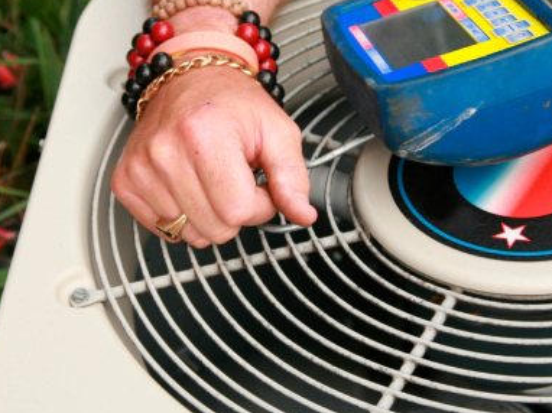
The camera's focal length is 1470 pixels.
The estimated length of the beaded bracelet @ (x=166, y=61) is 9 cm.
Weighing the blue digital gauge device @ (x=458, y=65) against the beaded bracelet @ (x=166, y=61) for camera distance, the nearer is the blue digital gauge device.
